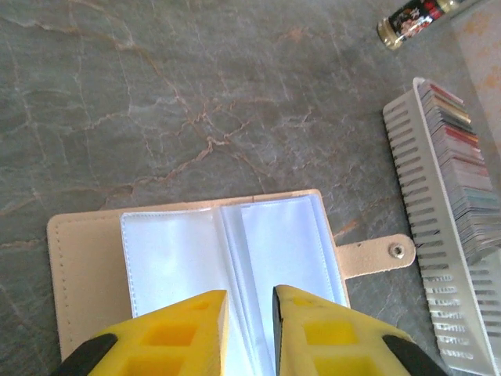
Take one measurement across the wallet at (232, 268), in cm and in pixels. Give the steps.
True size ≈ 7.5 cm
Endpoints: (226, 198), (241, 351)
Apparent size = √((241 - 226)² + (351 - 198)²) = 154 px
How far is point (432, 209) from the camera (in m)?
0.27
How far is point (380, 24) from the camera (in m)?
0.38
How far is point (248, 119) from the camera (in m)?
0.20
